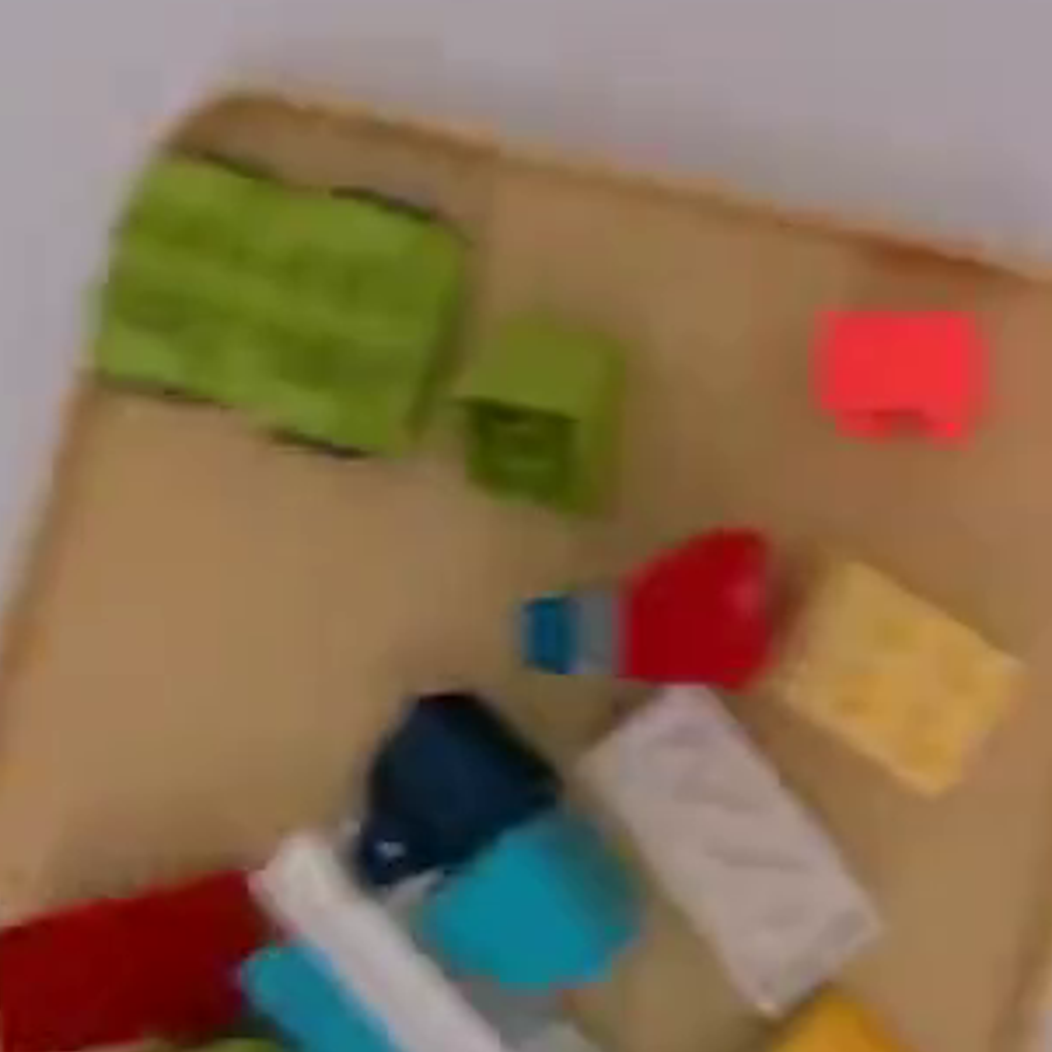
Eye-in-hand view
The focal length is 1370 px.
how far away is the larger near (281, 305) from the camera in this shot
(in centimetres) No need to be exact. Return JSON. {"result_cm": 33}
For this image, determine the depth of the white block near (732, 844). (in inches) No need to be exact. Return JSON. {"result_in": 11}
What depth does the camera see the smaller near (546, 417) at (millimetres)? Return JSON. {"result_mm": 304}
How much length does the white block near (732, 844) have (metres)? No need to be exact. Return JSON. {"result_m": 0.07}
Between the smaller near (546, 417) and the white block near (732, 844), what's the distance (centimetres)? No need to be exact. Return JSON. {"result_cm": 10}
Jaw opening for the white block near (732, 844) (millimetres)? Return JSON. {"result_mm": 36}
